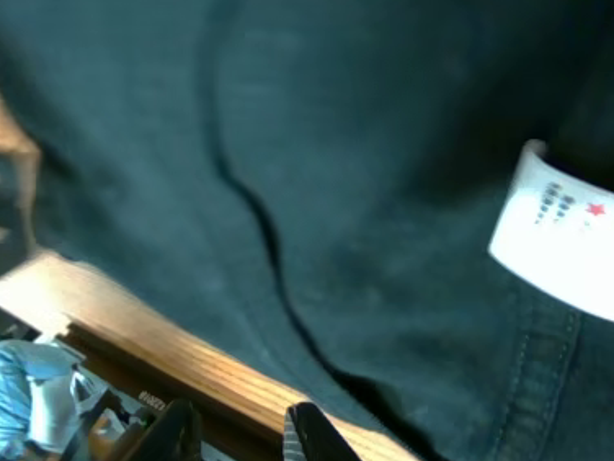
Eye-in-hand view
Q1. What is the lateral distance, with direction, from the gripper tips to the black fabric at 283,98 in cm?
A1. Right 1.2cm

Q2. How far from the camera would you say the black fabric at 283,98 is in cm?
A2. About 14.9cm

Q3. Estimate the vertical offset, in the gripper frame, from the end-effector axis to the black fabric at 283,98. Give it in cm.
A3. Up 4.4cm

